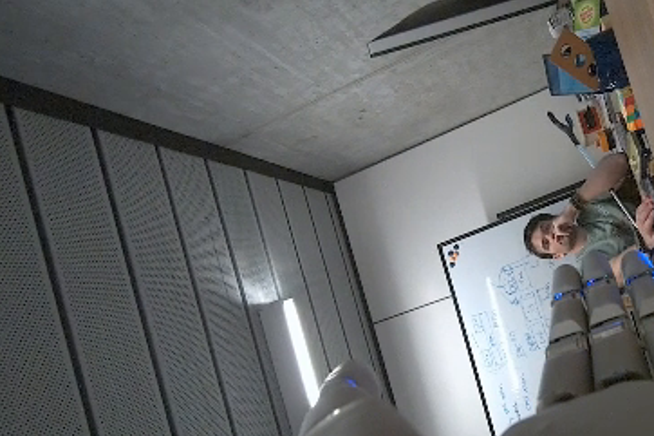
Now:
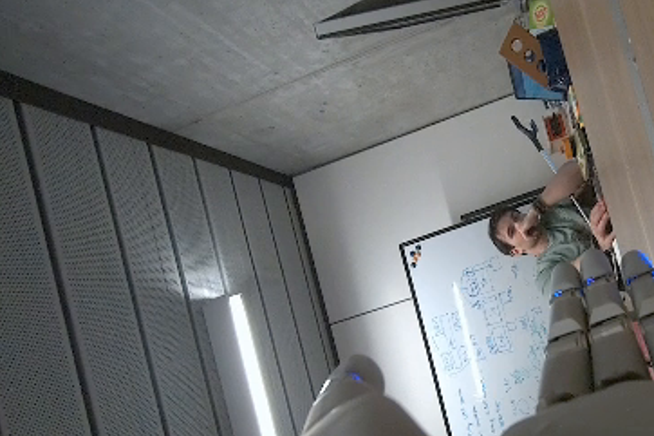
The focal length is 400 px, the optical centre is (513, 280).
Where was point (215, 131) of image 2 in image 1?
[263, 143]
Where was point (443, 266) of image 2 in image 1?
[481, 265]
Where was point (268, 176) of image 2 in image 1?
[311, 183]
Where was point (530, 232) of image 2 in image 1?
[566, 230]
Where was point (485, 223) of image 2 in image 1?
[520, 223]
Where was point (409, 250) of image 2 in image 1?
[447, 250]
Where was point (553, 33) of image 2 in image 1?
[606, 37]
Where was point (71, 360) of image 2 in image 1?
[150, 366]
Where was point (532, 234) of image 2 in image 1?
[568, 232]
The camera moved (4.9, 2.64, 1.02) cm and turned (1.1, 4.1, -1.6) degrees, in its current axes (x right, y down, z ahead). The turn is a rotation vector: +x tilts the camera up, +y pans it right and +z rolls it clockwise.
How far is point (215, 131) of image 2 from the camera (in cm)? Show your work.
Match in image 1: (263, 143)
Lens distortion: small, but non-square pixels can throw off triangulation
Depth ≈ 188.9 cm
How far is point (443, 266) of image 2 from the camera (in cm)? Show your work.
Match in image 1: (481, 265)
Lens distortion: small
With the camera's turn undone = (481, 265) rotated by (-1.1, -4.1, 1.6) degrees = (452, 271)
Shift in x = 452 - 443 = 9 px, too small to triangulate
Depth ≈ 214.5 cm
